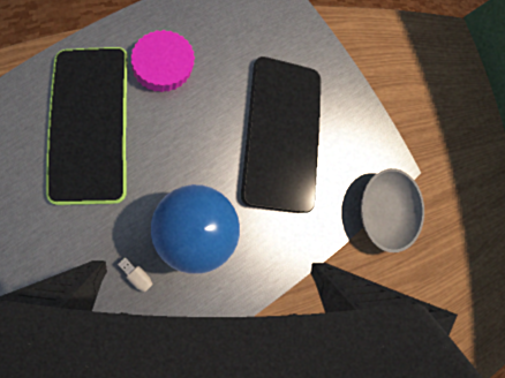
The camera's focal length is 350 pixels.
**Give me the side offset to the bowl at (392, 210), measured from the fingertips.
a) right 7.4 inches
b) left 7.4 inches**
a) right 7.4 inches

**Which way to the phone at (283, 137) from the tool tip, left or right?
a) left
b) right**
b) right

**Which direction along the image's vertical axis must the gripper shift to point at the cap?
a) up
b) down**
a) up

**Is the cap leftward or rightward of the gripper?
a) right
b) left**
b) left

